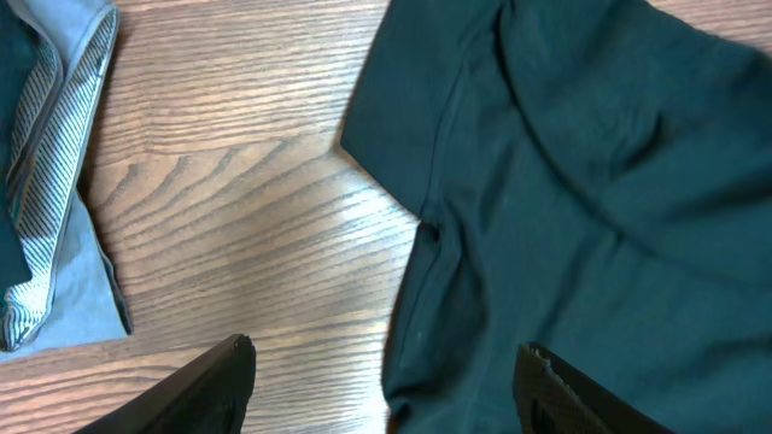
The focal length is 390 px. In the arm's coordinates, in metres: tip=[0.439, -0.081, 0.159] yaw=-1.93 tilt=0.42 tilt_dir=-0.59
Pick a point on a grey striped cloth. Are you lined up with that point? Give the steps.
Grey striped cloth: pixel (48, 181)
Going straight down, the gripper lands at: (360, 255)
Error right in the picture ≈ -0.165 m
Error up in the picture ≈ 0.045 m
Picture right, in the arm's axes = (cos(yaw), sin(yaw)) = (cos(-1.93), sin(-1.93)) = (-0.352, -0.936)
Picture up, in the arm's axes = (-sin(yaw), cos(yaw)) = (0.936, -0.352)
Move = error right × picture right + error up × picture up = -0.165 × (-0.352, -0.936) + 0.045 × (0.936, -0.352) = (0.100, 0.139) m
Target = tip + move = (0.439, -0.081) + (0.100, 0.139) = (0.539, 0.058) m
Distance to move = √(0.100² + 0.139²) = 0.171 m
Lined up (within 0.02 m)? 0.171 ≥ 0.02, so no
